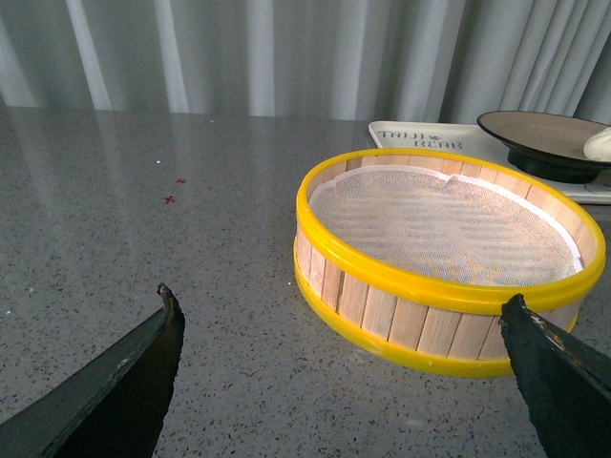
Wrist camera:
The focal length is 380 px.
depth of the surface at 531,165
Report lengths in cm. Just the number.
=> 50.4
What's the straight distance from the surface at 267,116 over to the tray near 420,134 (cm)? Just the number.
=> 28.1
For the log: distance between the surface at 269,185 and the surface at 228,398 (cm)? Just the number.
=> 28.5
